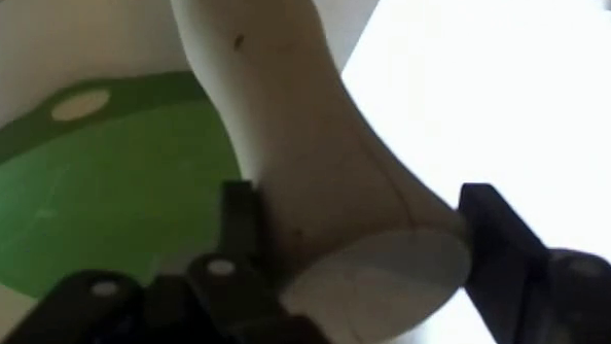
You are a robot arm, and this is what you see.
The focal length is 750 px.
[request] How far is pixel 52,124 from where the picture was taken?
(1) 19.4 inches
(2) 9.7 inches
[reply] 1
[request] Which lies at a shorter distance from the camera: pixel 553,153 or pixel 383,311?
(1) pixel 553,153
(2) pixel 383,311
[reply] 2
[request] Would you say pixel 506,160 or pixel 250,175 is farther from the camera?
(1) pixel 250,175
(2) pixel 506,160
[reply] 2
[request] Along the viewing direction, how far away is pixel 302,159?
(1) 13.2 inches
(2) 2.9 inches
(3) 6.2 inches
[reply] 3
[request] For this image, determine the depth of pixel 427,265.
(1) 11.5 inches
(2) 6.0 inches
(3) 3.2 inches
(4) 1.7 inches
[reply] 2
[request] How far is pixel 427,265 located from pixel 506,160?
(1) 72.8 inches
(2) 51.0 inches
(3) 35.8 inches
[reply] 2
